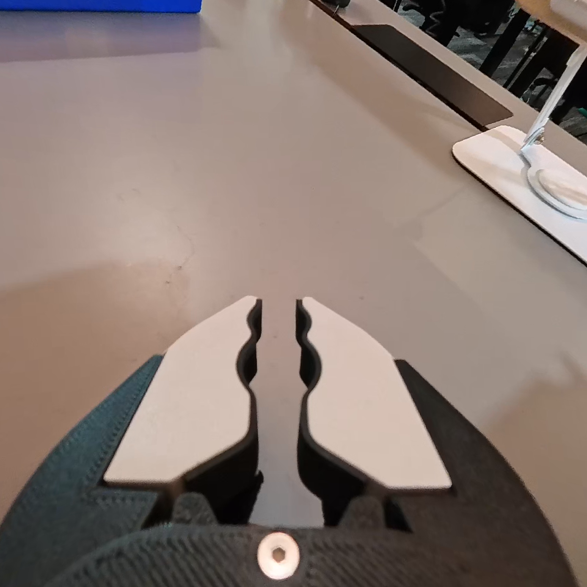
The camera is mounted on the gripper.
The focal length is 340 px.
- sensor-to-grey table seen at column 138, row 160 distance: 0.252 m.
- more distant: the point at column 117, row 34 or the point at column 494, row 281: The point at column 117, row 34.
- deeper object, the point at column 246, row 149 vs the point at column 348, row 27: The point at column 348, row 27.
